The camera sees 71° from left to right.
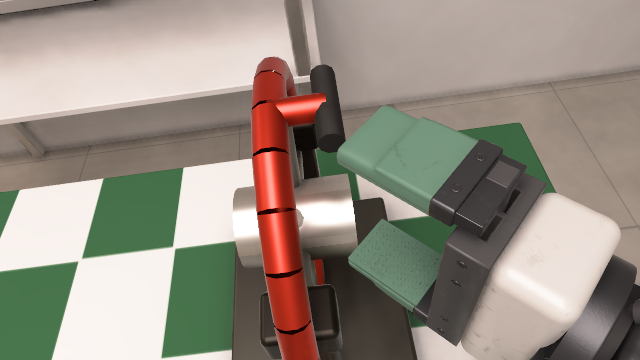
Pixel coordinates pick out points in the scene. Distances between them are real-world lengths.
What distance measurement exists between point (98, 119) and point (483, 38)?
141.4cm

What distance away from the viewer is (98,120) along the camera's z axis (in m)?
1.667

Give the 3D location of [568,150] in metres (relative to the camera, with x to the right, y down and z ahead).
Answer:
(0.837, -0.099, 1.505)

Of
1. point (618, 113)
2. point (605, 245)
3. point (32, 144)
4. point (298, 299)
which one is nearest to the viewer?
point (605, 245)

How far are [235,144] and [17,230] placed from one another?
43.88 inches

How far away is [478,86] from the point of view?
66.81 inches

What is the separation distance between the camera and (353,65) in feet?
5.147

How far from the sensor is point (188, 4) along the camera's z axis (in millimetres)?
1238

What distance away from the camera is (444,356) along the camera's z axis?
1.442 feet

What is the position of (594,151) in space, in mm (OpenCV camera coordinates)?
(916, -95, 1491)

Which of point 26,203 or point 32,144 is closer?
point 26,203

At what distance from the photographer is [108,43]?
116.2 cm

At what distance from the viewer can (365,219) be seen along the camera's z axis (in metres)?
0.518

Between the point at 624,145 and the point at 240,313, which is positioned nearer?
the point at 240,313

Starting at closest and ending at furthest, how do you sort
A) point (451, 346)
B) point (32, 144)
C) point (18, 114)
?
point (451, 346) → point (18, 114) → point (32, 144)

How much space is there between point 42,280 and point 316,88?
1.525 feet

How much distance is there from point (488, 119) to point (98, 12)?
51.85 inches

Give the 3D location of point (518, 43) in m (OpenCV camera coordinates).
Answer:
(0.691, -0.475, 1.556)

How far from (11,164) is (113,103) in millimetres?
1044

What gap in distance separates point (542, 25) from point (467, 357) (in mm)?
1411

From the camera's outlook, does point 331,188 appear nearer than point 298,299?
No

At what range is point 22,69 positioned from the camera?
1.131m

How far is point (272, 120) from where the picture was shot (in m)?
0.253
